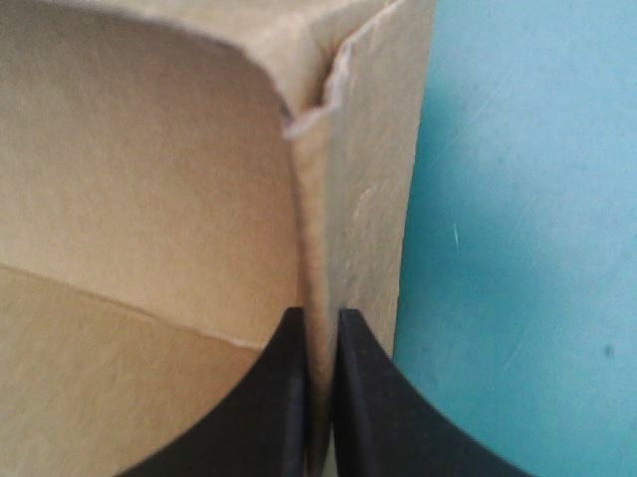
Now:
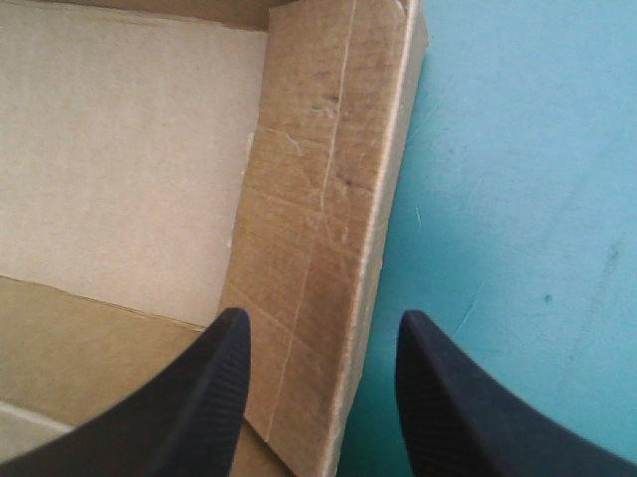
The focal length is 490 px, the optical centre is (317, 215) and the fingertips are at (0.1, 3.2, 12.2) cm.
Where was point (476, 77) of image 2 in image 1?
[539, 65]
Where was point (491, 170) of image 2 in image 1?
[548, 187]
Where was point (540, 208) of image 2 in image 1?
[608, 238]
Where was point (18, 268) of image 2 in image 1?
[20, 262]
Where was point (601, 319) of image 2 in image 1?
out of view
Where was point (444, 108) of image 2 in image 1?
[496, 106]
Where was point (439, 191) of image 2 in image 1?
[483, 208]
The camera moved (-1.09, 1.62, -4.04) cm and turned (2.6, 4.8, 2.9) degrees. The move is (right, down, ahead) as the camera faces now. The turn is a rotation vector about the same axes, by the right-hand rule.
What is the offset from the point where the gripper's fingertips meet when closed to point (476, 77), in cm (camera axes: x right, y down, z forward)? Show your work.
Match in image 1: (539, 65)
Lens distortion: small, but the parallax is too slight for a reliable depth
Depth by eye ~ 25.4 cm
Right of the camera ~ 8.1 cm
Down from the camera ~ -7.1 cm
From the fingertips = (right, down, depth) - fingertips = (8.1, -7.1, 25.4) - (0.1, 3.2, 12.2) = (8.0, -10.3, 13.2) cm
Would closing now pinch that exact spot? no
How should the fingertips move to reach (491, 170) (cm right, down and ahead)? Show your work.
Match in image 1: (548, 187)
Lens distortion: small
With the camera's turn undone = (548, 187) rotated by (-2.6, -4.8, -2.9) degrees = (498, 200)
Disparity in y = 200 - 170 = 30 px
Pixels from centre = 200 - 215 = -15 px
Depth = (focal length * move down - pixels from centre * move ahead) / disparity = (490 * 1.62 - (-15) * (-4.04)) / 30 = (793.8 - 60.6) / 30 = 733.2 / 30 = 24.4 cm
Right of the camera = (x - centre x) * depth / focal length = (491 - 317) * 24.4 / 490 = 8.7 cm
Down from the camera = (y - centre y) * depth / focal length = (170 - 215) * 24.4 / 490 = -2.2 cm
From the fingertips = (right, down, depth) - fingertips = (8.7, -2.2, 24.4) - (0.1, 3.2, 12.2) = (8.6, -5.4, 12.2) cm
Would closing now pinch that exact spot? no
